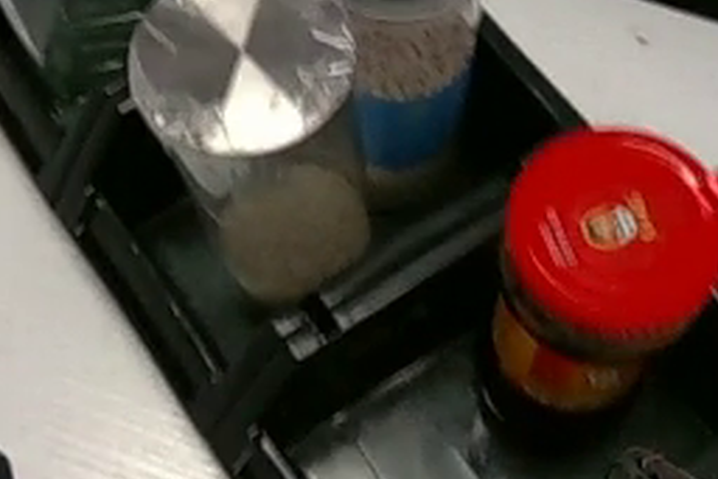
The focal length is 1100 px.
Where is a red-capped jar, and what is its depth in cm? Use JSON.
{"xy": [607, 267], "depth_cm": 31.7}
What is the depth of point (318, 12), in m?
0.33
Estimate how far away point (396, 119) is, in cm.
40.2
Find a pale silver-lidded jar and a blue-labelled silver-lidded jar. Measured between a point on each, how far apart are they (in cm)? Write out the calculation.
Pale silver-lidded jar: pixel (251, 124), depth ~ 31.8 cm
Blue-labelled silver-lidded jar: pixel (399, 15), depth ~ 34.8 cm
Offset in the image plane ~ 6.0 cm
Depth offset = 34.8 - 31.8 = 3.0 cm
Straight-line distance = sqrt(offset in the image plane**2 + depth offset**2) = sqrt(6.0**2 + 3.0**2) = 6.7 cm
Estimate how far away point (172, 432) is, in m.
0.45
